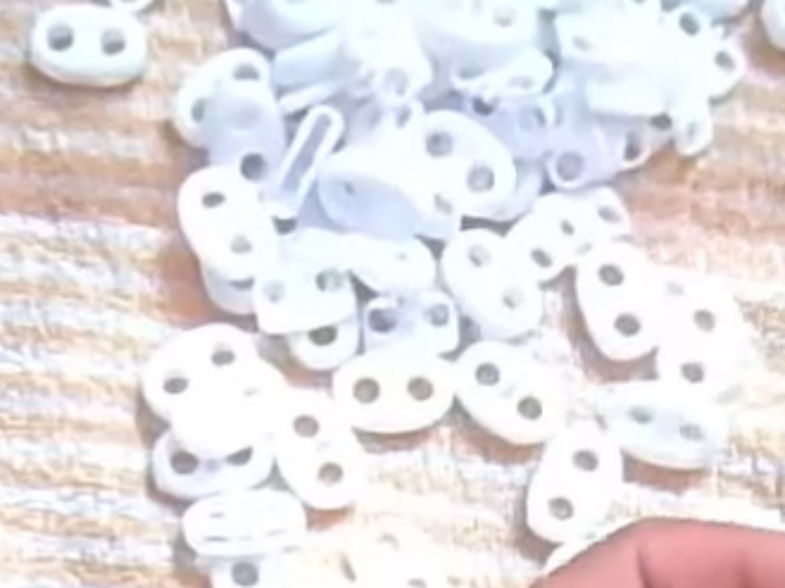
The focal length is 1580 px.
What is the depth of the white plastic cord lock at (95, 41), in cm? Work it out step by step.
Endpoints: (27, 46), (148, 46)
Physical size: about 2.4 cm
Apparent size = 148 - 27 = 121 px
Depth = focal length * physical size / apparent size = 1580 * 2.4 / 121 = 31.3 cm
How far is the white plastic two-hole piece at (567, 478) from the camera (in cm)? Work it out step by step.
Endpoints: (575, 423), (575, 541)
Physical size: about 2.2 cm
Apparent size = 541 - 423 = 118 px
Depth = focal length * physical size / apparent size = 1580 * 2.2 / 118 = 29.5 cm
